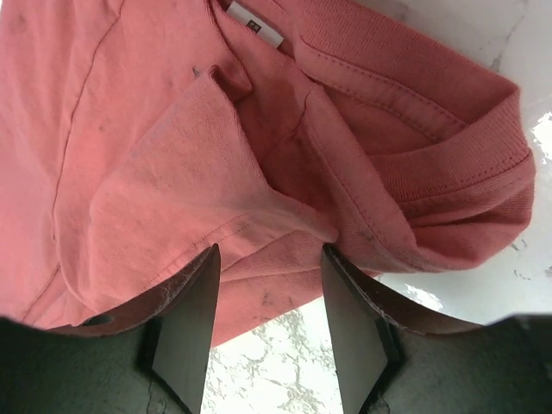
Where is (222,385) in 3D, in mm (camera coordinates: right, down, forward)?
(-36, 122, 230)

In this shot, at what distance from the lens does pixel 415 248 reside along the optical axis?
0.112 m

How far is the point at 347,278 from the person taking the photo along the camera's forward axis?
0.344 feet

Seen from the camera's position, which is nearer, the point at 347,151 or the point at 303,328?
the point at 347,151

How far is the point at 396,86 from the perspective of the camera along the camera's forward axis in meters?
0.114

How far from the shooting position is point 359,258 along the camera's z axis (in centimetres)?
12.9

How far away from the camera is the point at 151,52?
0.159 m

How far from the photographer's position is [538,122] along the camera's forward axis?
0.104 metres

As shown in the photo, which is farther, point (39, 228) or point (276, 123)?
point (39, 228)

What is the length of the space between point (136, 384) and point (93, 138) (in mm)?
179

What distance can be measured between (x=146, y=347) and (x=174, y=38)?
0.434ft

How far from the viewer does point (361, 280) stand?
0.337 feet

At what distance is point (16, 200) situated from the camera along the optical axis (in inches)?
10.73

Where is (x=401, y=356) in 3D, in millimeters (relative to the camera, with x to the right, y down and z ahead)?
(22, 25, 57)

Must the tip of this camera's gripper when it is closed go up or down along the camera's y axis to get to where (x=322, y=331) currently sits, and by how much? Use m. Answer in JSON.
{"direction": "down", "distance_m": 0.042}

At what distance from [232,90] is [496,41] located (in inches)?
3.63

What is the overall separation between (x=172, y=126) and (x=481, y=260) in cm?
12.3

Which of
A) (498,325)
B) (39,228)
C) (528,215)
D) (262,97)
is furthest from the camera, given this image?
(39,228)

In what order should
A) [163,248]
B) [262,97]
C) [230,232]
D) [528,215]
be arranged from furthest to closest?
1. [163,248]
2. [230,232]
3. [262,97]
4. [528,215]

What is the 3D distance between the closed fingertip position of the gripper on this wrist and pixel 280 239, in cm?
0.9

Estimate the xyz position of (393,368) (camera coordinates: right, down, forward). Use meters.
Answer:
(0.022, 0.029, 0.060)

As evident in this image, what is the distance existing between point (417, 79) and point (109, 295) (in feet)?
0.658

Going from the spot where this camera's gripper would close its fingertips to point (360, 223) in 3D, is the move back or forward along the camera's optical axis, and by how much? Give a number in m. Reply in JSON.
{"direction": "back", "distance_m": 0.026}

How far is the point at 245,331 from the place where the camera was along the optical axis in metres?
0.194

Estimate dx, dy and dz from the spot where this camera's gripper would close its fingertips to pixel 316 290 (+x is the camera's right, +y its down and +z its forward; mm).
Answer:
(21, 18, 9)

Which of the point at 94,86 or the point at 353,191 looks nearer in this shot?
the point at 353,191

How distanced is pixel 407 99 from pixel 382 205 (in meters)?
0.037
